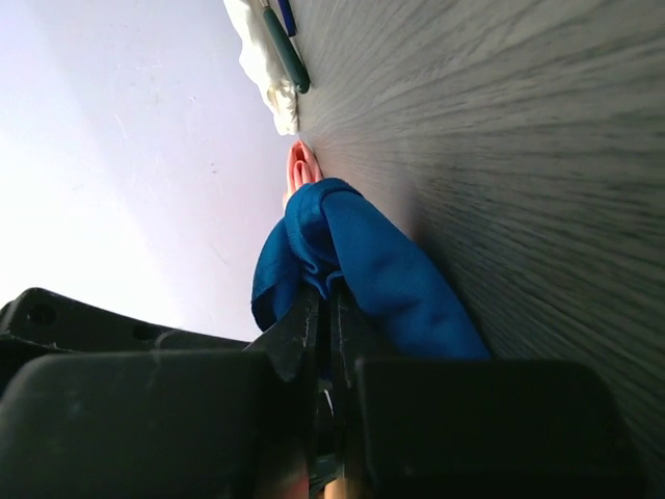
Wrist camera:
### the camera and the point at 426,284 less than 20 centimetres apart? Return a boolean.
True

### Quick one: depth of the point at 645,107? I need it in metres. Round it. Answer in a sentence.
From the viewpoint of this photo, the point at 645,107 is 0.04 metres away.

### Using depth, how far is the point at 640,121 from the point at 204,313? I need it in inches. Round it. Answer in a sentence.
The direct distance between the point at 640,121 and the point at 204,313 works out to 33 inches.

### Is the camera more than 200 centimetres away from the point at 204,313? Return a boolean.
False

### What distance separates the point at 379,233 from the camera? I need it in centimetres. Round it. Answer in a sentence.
Looking through the camera, the point at 379,233 is about 11 centimetres away.

